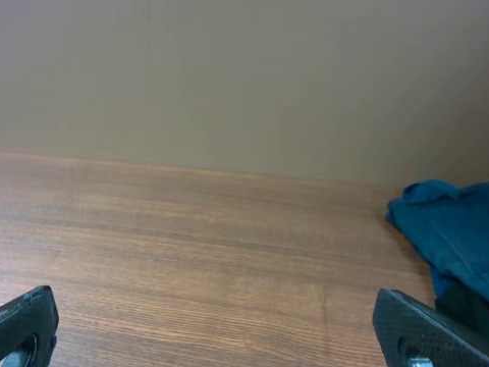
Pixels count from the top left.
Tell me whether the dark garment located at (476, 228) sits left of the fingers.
no
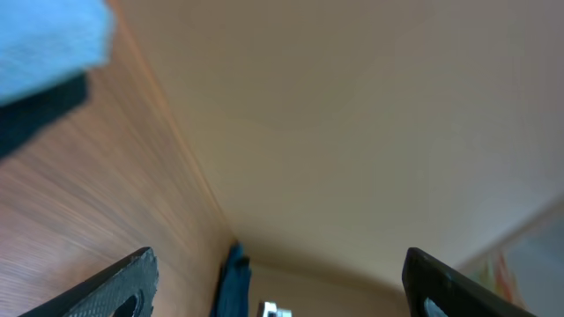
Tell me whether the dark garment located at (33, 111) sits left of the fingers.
yes
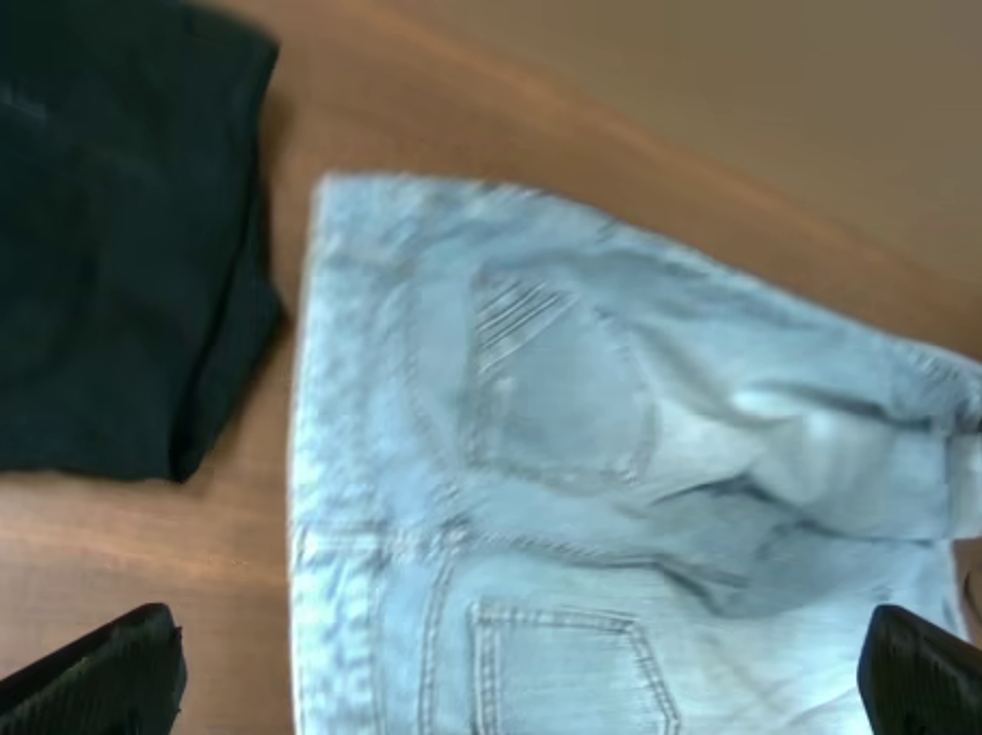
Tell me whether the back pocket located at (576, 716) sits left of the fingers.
no
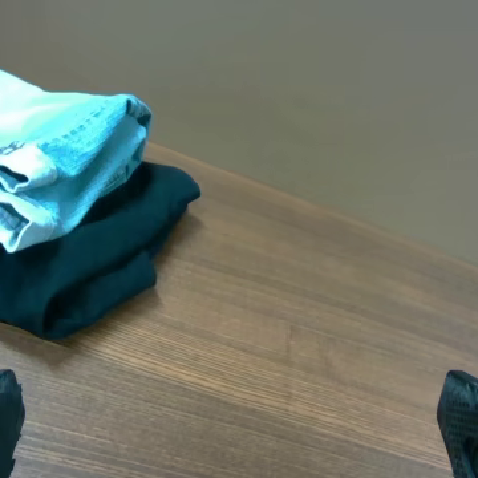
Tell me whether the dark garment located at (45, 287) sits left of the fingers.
yes
